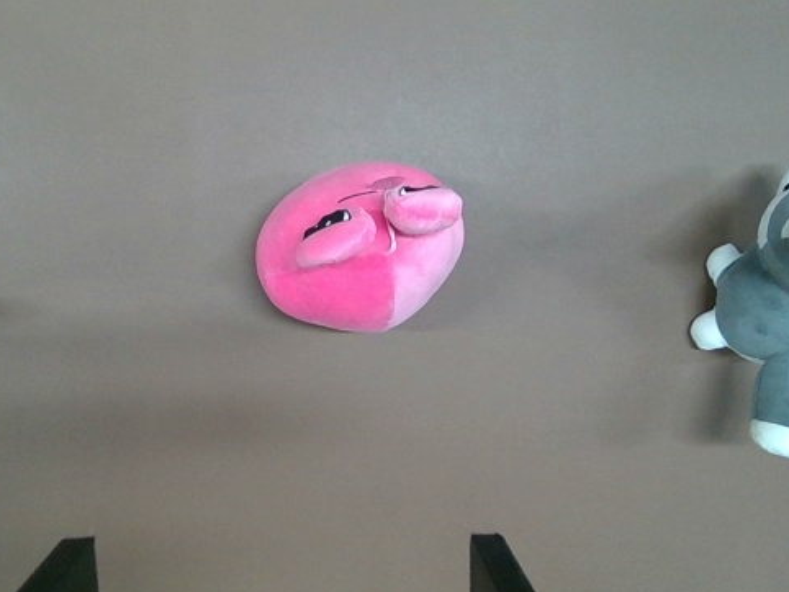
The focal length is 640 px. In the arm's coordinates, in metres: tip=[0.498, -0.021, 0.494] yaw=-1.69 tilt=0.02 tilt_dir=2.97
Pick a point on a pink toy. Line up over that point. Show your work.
Pink toy: pixel (357, 247)
Going straight down, the gripper lands at: (310, 318)
Error right in the picture: about 0.037 m
Error up in the picture: about 0.066 m
Picture right, in the arm's axes = (cos(yaw), sin(yaw)) = (cos(-1.69), sin(-1.69)) = (-0.119, -0.993)
Picture up, in the arm's axes = (-sin(yaw), cos(yaw)) = (0.993, -0.119)
Move = error right * picture right + error up * picture up = 0.037 * (-0.119, -0.993) + 0.066 * (0.993, -0.119) = (0.061, -0.045) m
New position = tip + move = (0.498, -0.021) + (0.061, -0.045) = (0.559, -0.066) m
Distance to move = sqrt(0.061^2 + (-0.045)^2) = 0.076 m
Lined up before the move (within 0.02 m)? 0.076 >= 0.02, so no
